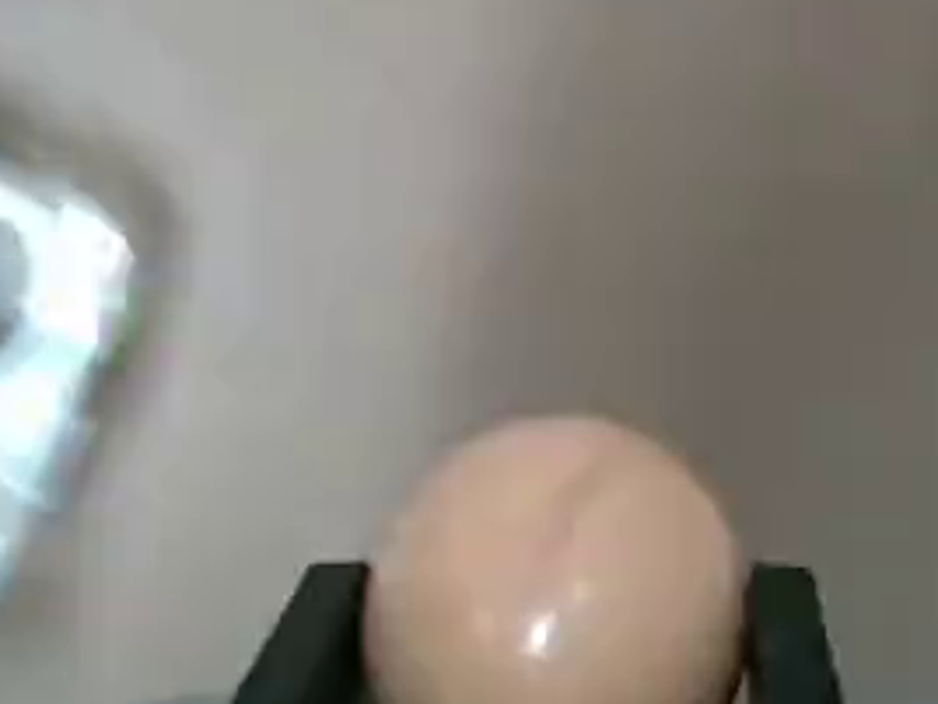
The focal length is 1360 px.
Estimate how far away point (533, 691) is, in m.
0.128
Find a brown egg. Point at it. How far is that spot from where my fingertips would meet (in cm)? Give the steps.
Where the fingertips would meet: pixel (564, 635), depth ≈ 15.6 cm
Brown egg: pixel (554, 579), depth ≈ 13.1 cm
Forward = object depth - fingertip depth = 13.1 - 15.6 = -2.5 cm
Right of the fingertips ≈ 0.0 cm
Down from the fingertips ≈ -1.3 cm
Distance = √(forward² + right² + down²) = √((-2.5)² + 0.0² + (-1.3)²) = 2.8 cm
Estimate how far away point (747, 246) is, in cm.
34.2
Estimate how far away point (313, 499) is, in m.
0.342
